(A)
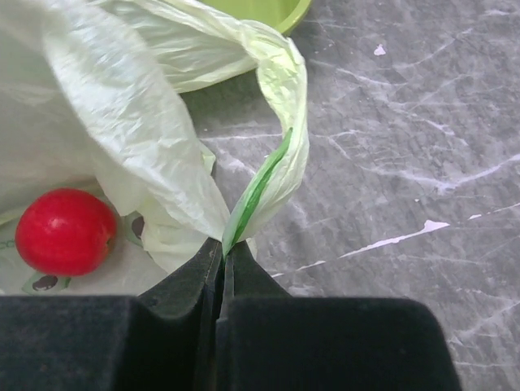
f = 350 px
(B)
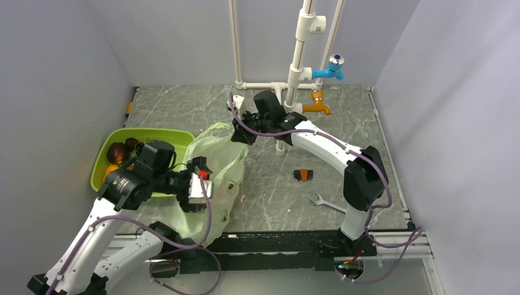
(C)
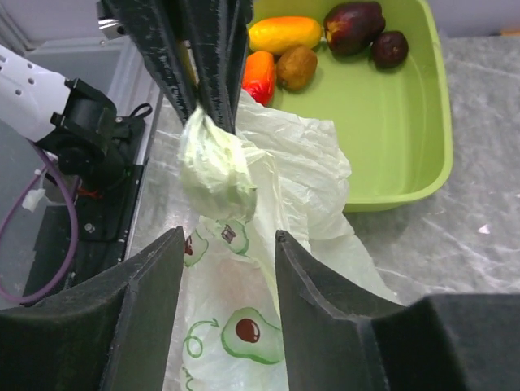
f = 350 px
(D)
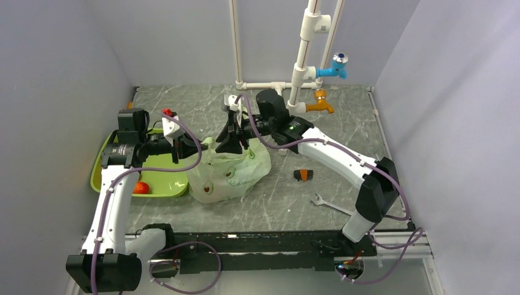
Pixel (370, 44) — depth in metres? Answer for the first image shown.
0.358m
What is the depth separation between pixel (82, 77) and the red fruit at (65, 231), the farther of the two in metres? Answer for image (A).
0.134m
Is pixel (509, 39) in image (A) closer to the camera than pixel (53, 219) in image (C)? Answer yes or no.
Yes
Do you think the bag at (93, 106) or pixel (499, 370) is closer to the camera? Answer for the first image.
The bag at (93, 106)
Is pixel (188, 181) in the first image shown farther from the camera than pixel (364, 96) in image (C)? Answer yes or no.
No
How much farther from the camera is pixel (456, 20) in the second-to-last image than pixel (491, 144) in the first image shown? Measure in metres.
0.257m
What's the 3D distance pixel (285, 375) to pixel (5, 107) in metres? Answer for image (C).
0.352m
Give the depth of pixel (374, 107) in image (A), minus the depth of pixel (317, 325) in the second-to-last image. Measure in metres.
0.278m
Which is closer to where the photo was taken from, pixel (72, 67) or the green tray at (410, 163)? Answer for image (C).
The green tray at (410, 163)
